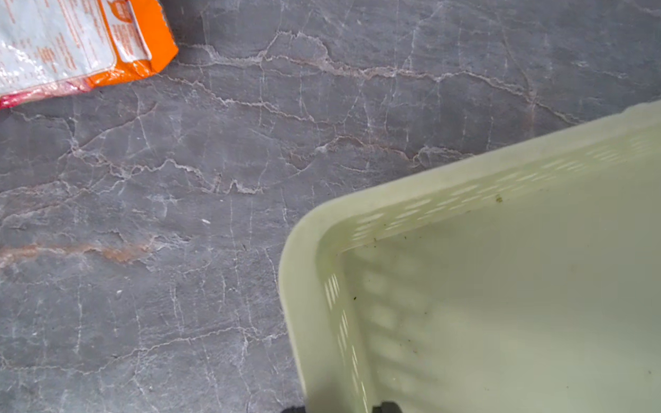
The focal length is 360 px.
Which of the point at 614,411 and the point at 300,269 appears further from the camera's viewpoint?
the point at 614,411

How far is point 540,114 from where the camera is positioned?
0.605 ft

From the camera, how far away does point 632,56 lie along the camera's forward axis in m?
0.189

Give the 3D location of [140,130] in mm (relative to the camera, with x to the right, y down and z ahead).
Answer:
(-95, -35, 185)

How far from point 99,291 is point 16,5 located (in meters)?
0.121

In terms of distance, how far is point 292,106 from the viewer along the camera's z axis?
0.186 m

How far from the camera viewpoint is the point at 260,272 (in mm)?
174

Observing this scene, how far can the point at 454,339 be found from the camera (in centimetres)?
16.5

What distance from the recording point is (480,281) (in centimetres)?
16.9

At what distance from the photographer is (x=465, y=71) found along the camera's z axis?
0.618ft

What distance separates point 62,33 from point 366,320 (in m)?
0.183

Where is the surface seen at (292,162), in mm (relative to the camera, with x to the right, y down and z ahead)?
(-19, -20, 182)

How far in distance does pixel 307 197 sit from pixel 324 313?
94mm

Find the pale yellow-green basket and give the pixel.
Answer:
[610,310]

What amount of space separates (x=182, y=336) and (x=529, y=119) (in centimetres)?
20.2

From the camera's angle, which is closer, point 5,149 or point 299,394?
point 299,394

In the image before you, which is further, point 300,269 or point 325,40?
point 325,40

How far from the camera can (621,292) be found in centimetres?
16.8
